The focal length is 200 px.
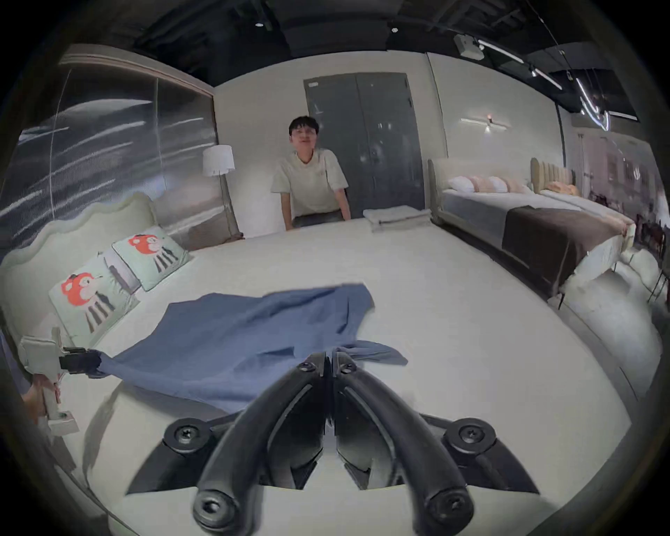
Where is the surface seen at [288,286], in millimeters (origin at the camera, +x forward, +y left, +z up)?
(543, 131, -48)

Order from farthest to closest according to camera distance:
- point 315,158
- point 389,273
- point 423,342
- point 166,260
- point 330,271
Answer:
1. point 315,158
2. point 166,260
3. point 330,271
4. point 389,273
5. point 423,342

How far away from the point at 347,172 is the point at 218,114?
2151 millimetres

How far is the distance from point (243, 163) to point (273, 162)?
433mm

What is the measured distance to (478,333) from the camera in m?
0.27

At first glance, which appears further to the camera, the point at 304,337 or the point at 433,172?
the point at 433,172

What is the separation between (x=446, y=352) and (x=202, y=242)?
2.40 meters

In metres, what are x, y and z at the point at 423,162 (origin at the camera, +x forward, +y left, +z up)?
(2.339, -1.234, 1.489)

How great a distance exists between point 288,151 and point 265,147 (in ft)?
1.11

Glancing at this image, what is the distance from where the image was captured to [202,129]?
1.80m

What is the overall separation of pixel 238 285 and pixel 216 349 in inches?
11.82

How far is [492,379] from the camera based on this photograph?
19.3cm

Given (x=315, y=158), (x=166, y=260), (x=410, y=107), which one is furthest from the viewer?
(x=410, y=107)

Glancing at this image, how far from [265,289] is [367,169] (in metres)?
2.41

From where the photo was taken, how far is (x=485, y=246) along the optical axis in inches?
60.18

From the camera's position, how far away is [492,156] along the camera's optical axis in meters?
2.14

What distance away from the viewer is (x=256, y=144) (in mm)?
2217

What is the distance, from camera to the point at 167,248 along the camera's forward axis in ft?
3.00

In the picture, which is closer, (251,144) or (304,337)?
(304,337)

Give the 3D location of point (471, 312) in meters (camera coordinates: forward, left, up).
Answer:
(0.321, -0.266, -0.085)

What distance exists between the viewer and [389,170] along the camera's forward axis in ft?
7.92

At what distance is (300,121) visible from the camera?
3.373 ft

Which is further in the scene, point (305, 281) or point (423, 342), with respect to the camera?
point (305, 281)
